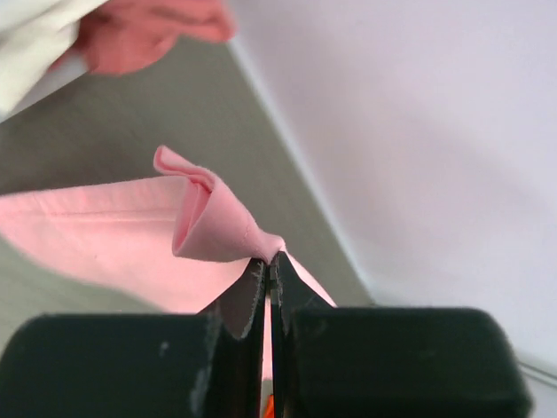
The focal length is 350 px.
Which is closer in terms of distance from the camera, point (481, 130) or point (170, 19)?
point (170, 19)

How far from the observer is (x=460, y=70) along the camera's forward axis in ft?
1.15

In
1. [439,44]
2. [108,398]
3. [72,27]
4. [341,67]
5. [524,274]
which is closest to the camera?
[108,398]

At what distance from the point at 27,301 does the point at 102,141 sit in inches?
7.36

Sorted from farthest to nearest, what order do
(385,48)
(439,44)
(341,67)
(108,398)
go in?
(341,67)
(385,48)
(439,44)
(108,398)

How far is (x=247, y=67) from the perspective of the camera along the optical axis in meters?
0.53

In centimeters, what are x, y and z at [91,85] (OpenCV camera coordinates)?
(-20.2, -13.3, 37.5)

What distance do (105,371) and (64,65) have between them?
296 mm

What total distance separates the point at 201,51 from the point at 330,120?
0.20 m

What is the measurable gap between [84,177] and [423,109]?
1.303 ft

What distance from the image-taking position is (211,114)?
495mm

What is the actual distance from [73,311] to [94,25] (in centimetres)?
30.3

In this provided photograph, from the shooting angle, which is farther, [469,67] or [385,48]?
[385,48]

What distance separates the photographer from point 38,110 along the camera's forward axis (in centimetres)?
34.3

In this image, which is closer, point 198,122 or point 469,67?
point 469,67

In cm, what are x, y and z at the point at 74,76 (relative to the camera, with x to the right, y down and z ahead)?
(-15.7, -10.1, 26.5)

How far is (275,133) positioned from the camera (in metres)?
0.60

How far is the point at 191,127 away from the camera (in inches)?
18.66

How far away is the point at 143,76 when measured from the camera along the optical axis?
41.4 cm

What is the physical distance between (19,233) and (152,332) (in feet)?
1.20

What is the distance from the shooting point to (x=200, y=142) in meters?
0.49

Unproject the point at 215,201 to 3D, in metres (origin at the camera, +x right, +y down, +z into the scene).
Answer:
(-0.028, -0.004, 0.156)

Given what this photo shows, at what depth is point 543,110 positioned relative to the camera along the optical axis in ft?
1.10
